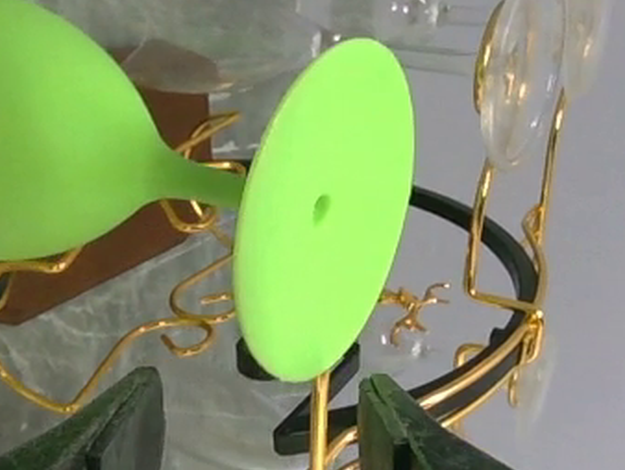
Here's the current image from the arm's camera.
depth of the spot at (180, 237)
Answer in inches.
The depth is 20.6 inches.

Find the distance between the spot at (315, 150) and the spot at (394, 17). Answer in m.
Estimated: 0.282 meters.

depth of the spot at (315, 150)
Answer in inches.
Estimated at 5.9 inches.

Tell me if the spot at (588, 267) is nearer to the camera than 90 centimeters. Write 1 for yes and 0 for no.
1

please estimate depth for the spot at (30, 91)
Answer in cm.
The spot at (30, 91) sits about 17.6 centimeters away.

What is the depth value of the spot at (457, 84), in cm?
It's roughly 63.1 centimeters from the lens.

